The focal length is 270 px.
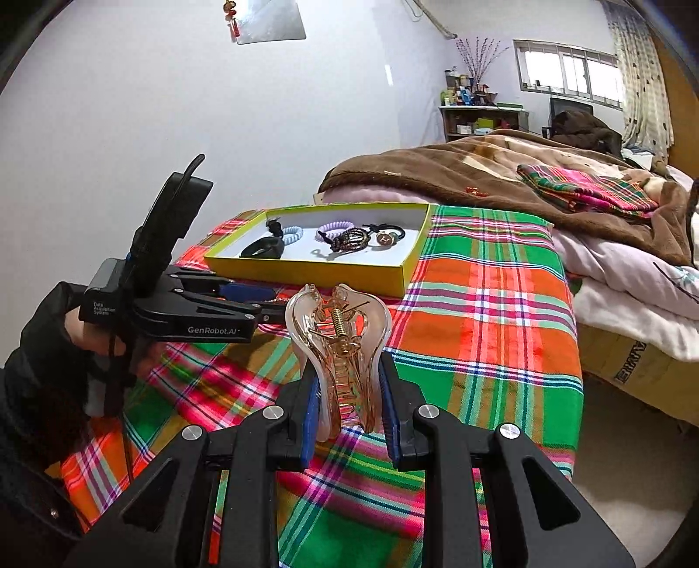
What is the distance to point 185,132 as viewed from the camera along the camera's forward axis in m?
0.762

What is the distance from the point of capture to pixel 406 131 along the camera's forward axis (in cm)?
163.8

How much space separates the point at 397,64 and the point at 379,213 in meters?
1.837

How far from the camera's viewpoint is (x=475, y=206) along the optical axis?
44.7 cm

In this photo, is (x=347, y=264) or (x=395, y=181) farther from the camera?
(x=395, y=181)

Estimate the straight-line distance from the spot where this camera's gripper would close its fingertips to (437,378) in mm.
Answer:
70

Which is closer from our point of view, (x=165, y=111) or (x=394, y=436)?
(x=394, y=436)

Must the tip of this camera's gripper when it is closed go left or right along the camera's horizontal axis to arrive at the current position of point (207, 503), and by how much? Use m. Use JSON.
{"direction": "left", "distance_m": 0.037}

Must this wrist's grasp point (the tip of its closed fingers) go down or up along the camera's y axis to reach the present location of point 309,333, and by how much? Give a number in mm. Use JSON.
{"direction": "up", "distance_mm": 19}

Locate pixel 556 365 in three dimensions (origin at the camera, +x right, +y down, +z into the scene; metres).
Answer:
(0.144, 0.051, 0.139)

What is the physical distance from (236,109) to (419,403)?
4.048 feet

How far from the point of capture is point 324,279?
261mm

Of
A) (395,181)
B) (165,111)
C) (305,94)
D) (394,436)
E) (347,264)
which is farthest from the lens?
(305,94)

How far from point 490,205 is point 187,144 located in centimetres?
104.3

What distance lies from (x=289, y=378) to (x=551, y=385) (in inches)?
7.33

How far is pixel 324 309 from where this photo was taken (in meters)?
0.131

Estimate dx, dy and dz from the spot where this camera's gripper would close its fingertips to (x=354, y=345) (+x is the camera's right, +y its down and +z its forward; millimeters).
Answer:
(2, -13, -14)

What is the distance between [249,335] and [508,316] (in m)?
0.194

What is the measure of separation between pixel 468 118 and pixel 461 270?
7.853ft

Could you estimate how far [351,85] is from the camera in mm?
1209

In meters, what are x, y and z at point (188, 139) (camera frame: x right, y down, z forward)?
(-0.618, -0.595, 0.785)

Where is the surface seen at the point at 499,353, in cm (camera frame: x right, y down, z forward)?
(10.6, 4.2, 16.4)

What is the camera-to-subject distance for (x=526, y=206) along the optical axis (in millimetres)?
400

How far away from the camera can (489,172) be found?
600 mm

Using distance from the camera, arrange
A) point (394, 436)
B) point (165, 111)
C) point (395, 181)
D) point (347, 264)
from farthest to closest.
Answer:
point (165, 111) → point (395, 181) → point (347, 264) → point (394, 436)

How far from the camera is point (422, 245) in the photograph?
276 millimetres

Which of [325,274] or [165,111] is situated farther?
[165,111]
